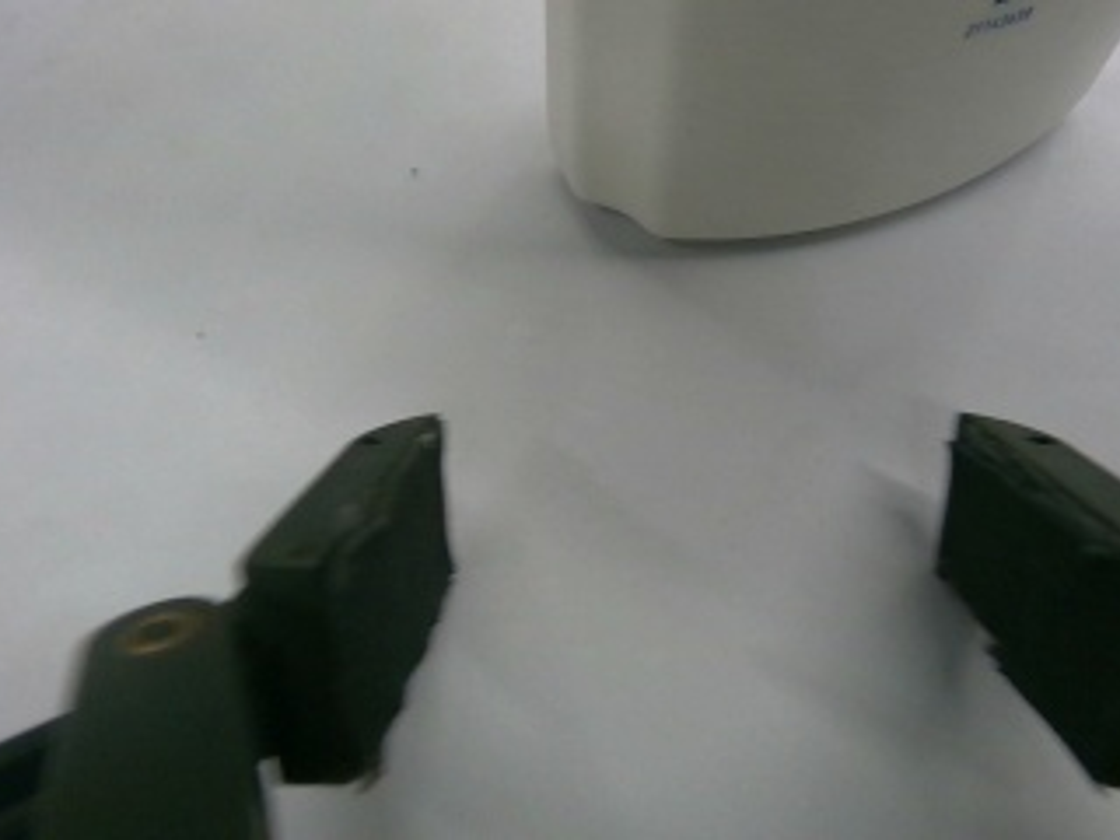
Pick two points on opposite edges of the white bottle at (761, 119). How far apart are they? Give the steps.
Physical size ≈ 8.7 cm
Opposite edges: (551, 119), (1058, 119)
Apparent size = 1058 - 551 = 507 px
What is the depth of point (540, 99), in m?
0.147
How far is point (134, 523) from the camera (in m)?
0.110
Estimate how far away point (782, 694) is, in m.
0.098
